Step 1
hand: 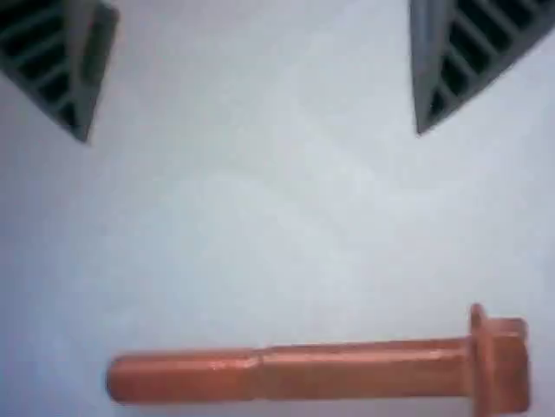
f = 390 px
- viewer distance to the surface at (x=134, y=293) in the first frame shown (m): 0.211
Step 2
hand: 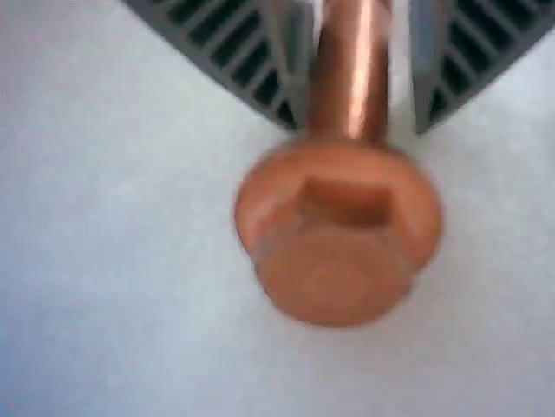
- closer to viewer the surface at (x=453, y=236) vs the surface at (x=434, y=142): surface at (x=434, y=142)
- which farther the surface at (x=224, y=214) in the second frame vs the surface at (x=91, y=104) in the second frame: surface at (x=224, y=214) in the second frame
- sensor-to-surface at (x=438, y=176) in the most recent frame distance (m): 0.126
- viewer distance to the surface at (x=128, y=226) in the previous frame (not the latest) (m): 0.195
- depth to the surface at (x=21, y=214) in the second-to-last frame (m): 0.191
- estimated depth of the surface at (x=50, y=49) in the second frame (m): 0.101
